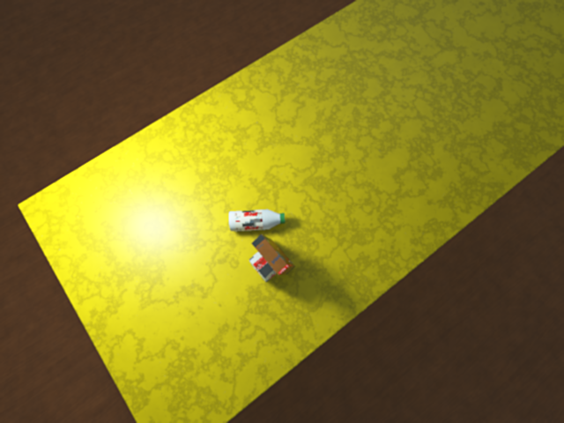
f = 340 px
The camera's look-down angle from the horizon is 73°.
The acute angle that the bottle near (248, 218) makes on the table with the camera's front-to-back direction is 86°.
